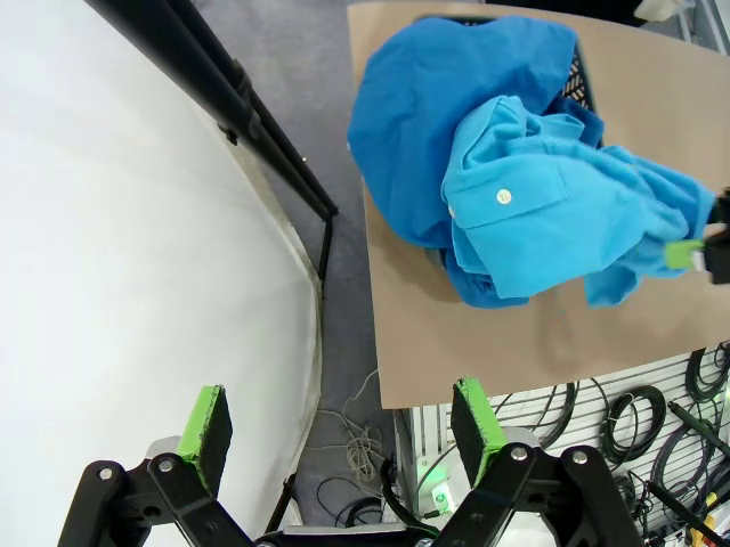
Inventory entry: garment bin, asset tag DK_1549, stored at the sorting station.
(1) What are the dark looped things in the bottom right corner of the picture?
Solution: Coiled cables
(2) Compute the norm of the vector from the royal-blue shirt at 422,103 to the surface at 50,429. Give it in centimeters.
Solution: 42.0
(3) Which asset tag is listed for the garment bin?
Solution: The garment bin's asset tag is DK_1549.
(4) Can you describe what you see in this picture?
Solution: A robot gripper with green-padded fingers is in front of a brown tabletop, where blue clothes are heaped over a dark basket and another gripper reaches in from the right, with coiled cables below and a white panel on the left.
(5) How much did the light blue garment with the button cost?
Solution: I can't tell what the garment cost from a photo.
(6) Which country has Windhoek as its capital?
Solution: Namibia
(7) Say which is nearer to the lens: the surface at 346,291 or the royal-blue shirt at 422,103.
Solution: royal-blue shirt at 422,103
